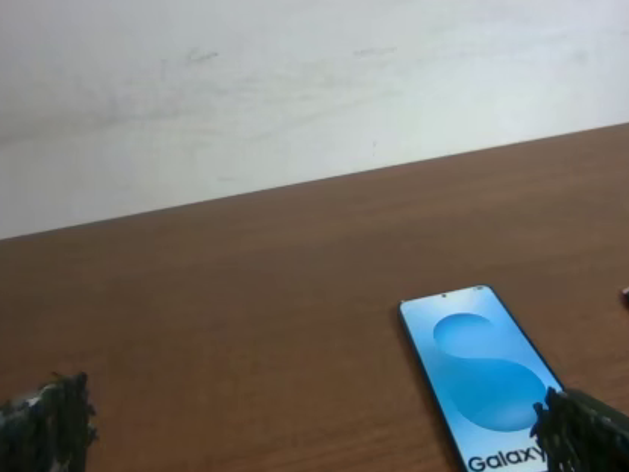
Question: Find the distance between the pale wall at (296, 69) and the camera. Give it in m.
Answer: Approximately 0.568 m.

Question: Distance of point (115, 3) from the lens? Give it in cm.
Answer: Somewhere near 51.9 cm.

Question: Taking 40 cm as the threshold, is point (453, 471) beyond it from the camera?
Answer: no

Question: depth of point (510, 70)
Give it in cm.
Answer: It's 59.6 cm away.

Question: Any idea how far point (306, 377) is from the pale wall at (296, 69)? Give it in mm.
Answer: Close to 369 mm.

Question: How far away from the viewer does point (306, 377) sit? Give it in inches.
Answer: Depth: 13.3 in.

